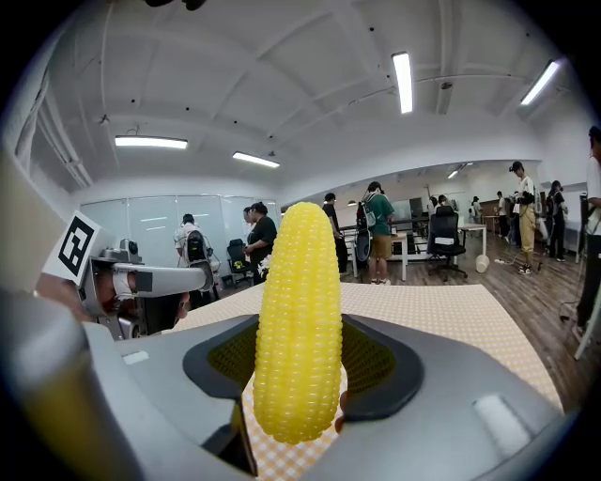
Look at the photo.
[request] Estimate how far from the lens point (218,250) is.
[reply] 3.11 m
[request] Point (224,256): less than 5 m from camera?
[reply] yep
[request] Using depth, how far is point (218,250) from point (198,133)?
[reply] 2.67 m
